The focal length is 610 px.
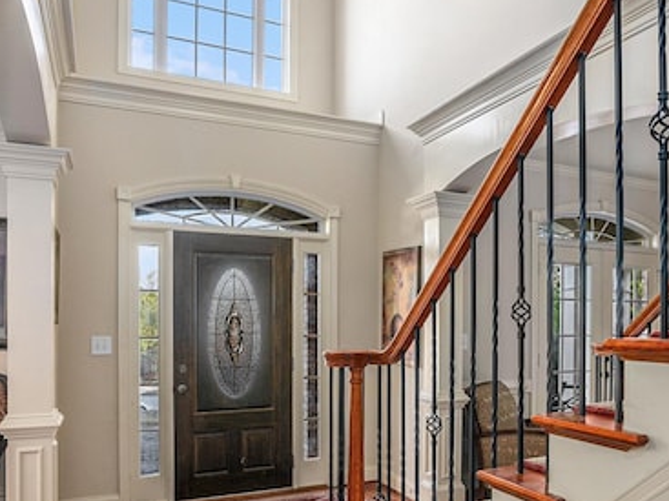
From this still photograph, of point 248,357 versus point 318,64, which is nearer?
point 248,357

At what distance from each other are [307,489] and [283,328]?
132 cm

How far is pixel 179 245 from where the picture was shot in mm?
4836

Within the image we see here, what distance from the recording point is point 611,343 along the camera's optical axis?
1273 millimetres

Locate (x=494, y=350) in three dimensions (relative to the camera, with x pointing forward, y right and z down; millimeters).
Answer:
(1909, 519, 323)

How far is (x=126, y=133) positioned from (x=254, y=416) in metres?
2.30

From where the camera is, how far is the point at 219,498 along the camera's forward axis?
185 inches

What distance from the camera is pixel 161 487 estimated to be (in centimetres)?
463

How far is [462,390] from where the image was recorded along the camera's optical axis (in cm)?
424

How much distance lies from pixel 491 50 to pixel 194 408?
3.31 m

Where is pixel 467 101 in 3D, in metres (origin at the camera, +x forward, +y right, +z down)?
(3.94, 0.86, -0.95)

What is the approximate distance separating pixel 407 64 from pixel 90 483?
3.85 metres

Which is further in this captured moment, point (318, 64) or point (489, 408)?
point (318, 64)

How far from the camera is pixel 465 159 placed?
400cm

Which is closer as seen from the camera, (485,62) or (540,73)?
(540,73)

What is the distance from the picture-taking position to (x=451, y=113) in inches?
163

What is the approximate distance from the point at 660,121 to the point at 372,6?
4.56 metres

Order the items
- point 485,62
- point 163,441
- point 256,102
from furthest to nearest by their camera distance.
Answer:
point 256,102 → point 163,441 → point 485,62

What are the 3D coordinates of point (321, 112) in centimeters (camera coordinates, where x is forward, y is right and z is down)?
(603, -9, -130)

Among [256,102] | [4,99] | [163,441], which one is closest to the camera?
[4,99]

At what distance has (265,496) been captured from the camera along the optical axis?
473cm

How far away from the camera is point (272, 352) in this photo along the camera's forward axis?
497cm

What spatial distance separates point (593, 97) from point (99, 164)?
3.41 metres
